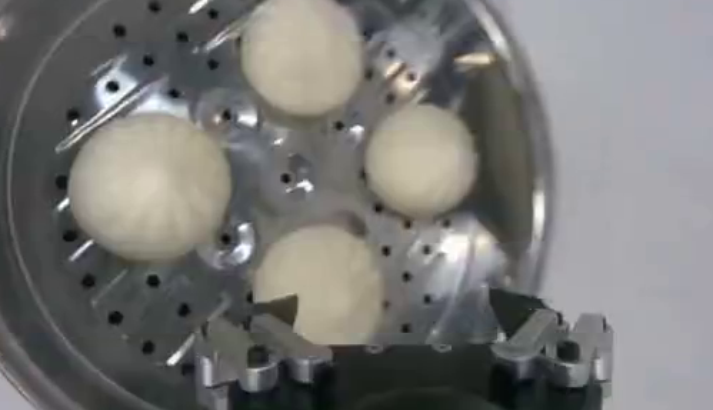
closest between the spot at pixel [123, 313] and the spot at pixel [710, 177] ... The spot at pixel [123, 313]
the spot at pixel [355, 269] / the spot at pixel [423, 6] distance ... 7.0 inches
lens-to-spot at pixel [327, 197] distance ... 11.7 inches
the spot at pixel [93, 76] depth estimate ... 10.1 inches
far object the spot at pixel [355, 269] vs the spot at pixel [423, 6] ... The spot at pixel [423, 6]
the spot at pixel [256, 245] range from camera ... 10.9 inches
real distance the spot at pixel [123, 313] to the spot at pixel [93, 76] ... 5.1 inches
